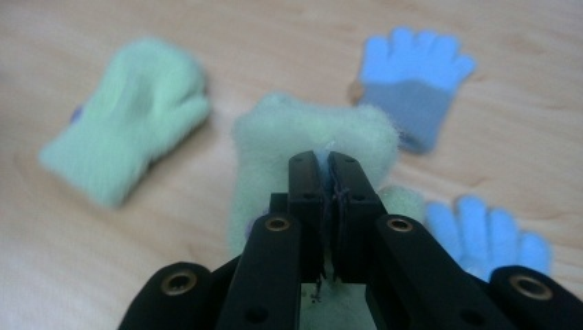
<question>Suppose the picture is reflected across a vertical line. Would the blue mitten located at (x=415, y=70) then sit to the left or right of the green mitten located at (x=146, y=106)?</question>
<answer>left</answer>
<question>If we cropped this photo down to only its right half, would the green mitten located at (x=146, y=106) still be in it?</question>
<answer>no</answer>
